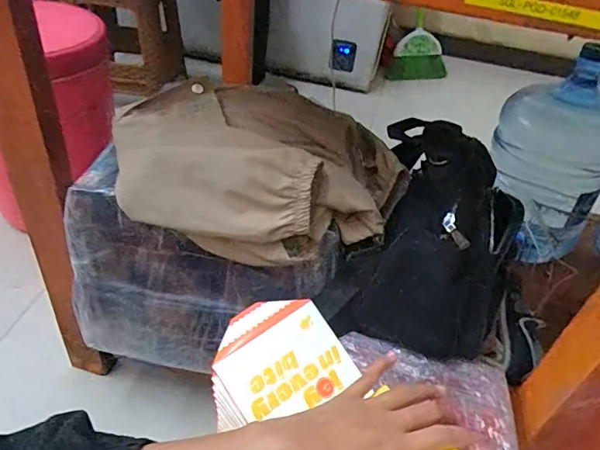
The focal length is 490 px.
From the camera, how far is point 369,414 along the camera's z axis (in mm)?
351

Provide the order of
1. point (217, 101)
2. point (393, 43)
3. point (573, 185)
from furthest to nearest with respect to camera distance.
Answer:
point (393, 43), point (573, 185), point (217, 101)

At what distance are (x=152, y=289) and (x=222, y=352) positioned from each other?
1.076ft

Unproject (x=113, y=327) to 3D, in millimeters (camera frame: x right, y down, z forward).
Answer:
(-294, 162, 772)

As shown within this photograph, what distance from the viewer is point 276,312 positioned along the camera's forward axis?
1.473 ft

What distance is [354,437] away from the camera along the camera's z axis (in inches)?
12.97

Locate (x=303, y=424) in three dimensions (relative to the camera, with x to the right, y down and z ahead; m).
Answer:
(0.002, 0.139, 0.342)

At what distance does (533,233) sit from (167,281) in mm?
790

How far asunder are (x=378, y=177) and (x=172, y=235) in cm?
28.8

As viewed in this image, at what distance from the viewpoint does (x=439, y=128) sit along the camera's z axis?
729 millimetres

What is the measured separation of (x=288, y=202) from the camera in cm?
56.9

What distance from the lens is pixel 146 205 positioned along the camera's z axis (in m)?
0.607

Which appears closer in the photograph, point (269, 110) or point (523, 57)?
point (269, 110)

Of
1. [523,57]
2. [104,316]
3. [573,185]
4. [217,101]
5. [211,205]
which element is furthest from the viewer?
[523,57]

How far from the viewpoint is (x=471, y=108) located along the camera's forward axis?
6.820ft

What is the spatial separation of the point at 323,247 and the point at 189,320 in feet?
0.839

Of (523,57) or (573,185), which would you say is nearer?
(573,185)

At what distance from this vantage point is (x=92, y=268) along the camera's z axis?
0.689 meters

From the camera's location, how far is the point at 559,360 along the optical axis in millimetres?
551

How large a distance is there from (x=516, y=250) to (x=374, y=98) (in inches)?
50.07

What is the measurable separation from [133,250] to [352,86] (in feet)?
5.356

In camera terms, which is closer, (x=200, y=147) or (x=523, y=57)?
(x=200, y=147)

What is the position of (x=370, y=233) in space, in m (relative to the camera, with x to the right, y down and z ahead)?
(0.091, 0.010, 0.631)
